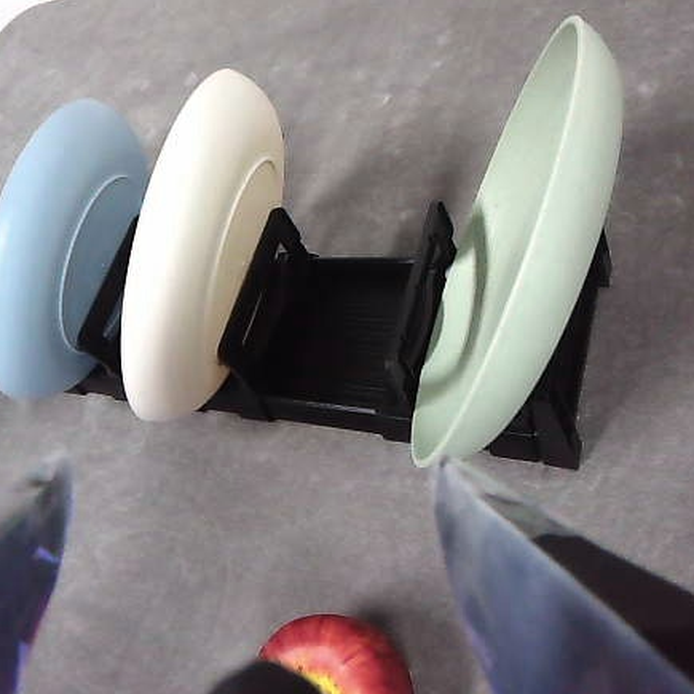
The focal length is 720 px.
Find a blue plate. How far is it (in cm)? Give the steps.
Position in the image: (70, 197)
Opposite edges: (14, 395), (97, 102)
Span in pixels = sqrt((97 - 14)**2 + (395 - 102)**2) = 305 px
Real span ~ 18.1 cm
Depth = focal length * real span / span in pixels = 720 * 18.1 / 305 = 42.7 cm
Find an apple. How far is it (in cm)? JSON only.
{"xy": [343, 654], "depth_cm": 31.7}
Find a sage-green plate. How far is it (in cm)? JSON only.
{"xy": [555, 152], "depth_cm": 23.0}
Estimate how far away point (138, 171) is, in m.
0.473
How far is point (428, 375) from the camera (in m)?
0.389
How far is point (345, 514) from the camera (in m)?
0.394
